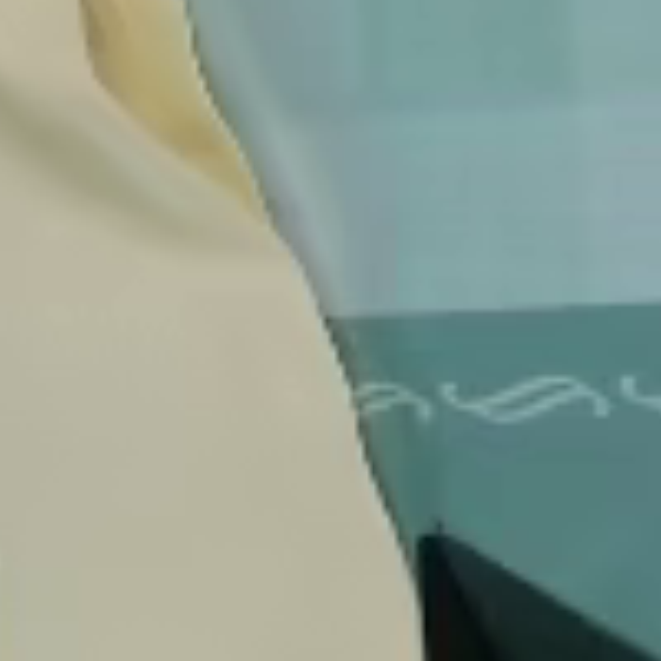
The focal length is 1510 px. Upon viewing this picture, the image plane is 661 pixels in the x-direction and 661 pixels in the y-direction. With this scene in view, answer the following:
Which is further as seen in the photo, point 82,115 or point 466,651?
point 82,115

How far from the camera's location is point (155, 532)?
357mm

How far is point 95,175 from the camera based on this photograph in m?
0.331

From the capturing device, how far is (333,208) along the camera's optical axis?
320 millimetres

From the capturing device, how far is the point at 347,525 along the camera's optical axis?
1.126 ft

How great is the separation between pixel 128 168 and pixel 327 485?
0.274 ft

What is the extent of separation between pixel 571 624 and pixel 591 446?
0.160 meters

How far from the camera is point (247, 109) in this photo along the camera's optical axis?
317 millimetres

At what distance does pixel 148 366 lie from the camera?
0.344 metres

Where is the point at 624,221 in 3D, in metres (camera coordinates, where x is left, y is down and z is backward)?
(-0.058, -0.022, -0.305)

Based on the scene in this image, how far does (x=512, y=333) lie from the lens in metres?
0.319

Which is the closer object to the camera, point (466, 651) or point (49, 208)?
point (466, 651)

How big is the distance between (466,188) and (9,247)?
10.6cm

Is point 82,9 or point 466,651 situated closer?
point 466,651

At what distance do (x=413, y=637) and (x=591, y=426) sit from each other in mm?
66

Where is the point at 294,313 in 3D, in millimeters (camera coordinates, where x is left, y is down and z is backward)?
(8, -4, -330)

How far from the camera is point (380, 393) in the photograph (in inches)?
13.04

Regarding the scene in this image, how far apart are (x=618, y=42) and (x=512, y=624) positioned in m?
0.158

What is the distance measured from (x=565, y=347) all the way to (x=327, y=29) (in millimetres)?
81

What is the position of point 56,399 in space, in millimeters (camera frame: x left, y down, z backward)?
(64, 16, -353)

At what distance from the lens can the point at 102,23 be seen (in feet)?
1.045
